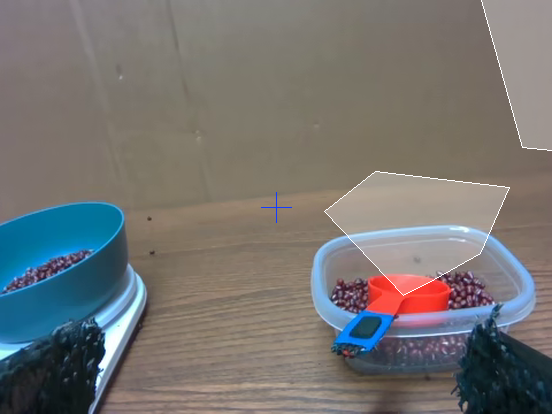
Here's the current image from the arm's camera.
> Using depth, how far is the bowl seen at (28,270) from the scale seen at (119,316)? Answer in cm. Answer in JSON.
{"result_cm": 13.1}
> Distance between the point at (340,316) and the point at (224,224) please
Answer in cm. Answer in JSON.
{"result_cm": 33.5}
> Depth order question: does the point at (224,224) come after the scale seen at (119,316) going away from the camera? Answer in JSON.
{"result": true}
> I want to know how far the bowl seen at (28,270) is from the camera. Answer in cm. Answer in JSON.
{"result_cm": 40.6}
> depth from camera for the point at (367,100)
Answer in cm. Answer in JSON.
{"result_cm": 56.3}
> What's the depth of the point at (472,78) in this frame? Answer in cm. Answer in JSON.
{"result_cm": 54.0}
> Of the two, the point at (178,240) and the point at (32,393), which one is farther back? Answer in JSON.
{"result": "point at (178,240)"}
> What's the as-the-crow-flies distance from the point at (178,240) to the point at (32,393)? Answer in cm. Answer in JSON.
{"result_cm": 47.4}
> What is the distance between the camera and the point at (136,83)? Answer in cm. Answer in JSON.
{"result_cm": 57.4}
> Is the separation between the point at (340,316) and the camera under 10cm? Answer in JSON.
{"result": false}
